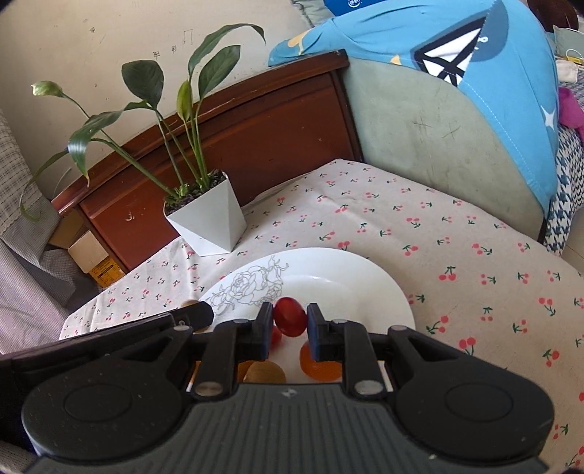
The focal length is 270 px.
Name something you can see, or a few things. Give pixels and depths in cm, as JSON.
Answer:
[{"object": "red tomato", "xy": [289, 315], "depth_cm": 13.1}]

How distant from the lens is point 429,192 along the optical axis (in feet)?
0.888

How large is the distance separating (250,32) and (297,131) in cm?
47.1

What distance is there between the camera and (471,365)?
0.057 meters

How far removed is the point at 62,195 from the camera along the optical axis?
0.921ft

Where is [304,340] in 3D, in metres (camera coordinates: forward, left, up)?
(0.195, -0.012, -0.071)

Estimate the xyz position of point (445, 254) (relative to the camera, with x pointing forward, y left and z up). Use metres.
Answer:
(0.203, -0.133, -0.008)

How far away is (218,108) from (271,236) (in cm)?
18.1

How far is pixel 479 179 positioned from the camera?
24.2 centimetres

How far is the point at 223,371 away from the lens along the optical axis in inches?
2.51

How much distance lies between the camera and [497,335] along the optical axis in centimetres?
13.5

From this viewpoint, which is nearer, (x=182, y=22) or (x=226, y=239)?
(x=226, y=239)

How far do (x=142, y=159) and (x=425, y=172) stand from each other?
1.257ft

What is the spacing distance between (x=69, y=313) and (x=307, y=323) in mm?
555

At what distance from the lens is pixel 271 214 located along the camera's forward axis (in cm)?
37.2

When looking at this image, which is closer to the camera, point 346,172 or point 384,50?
point 384,50

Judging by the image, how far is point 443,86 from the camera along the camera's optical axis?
0.712 ft

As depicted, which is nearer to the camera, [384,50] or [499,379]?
[499,379]
